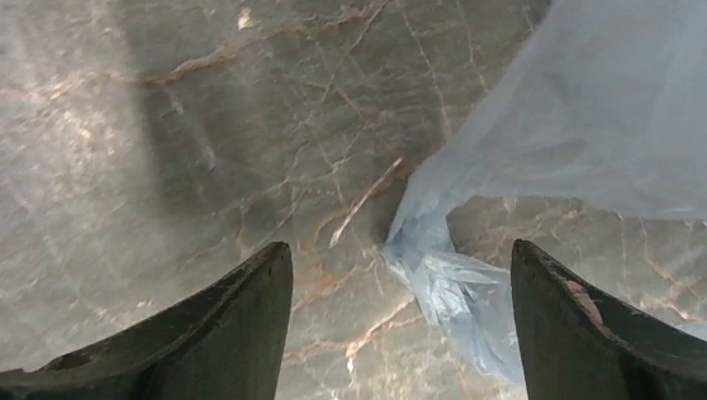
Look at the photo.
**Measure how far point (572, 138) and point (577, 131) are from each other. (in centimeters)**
~0.3cm

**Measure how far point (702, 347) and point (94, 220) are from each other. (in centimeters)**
~13.7cm

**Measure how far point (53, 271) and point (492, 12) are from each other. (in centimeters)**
~13.5cm

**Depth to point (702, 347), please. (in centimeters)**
~7.7cm

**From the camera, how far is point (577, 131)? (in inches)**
~6.5in

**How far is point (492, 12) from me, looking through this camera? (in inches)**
~5.9in

